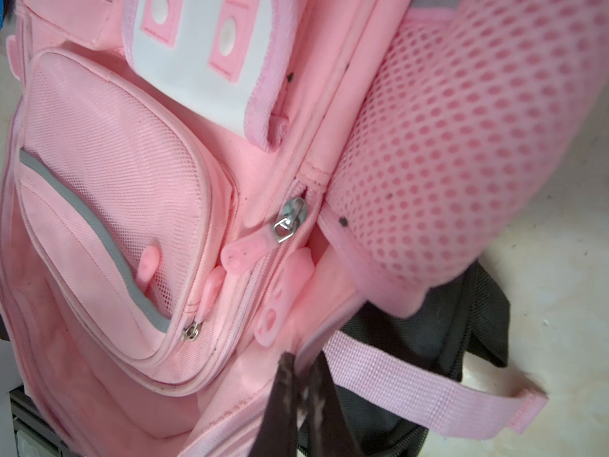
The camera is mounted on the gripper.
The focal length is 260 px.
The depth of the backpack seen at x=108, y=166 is 6.2in.
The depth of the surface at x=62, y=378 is 7.6in.
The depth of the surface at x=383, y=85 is 3.4in.
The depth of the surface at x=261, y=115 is 3.9in.
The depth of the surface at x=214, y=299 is 5.4in.
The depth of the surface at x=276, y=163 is 4.2in.
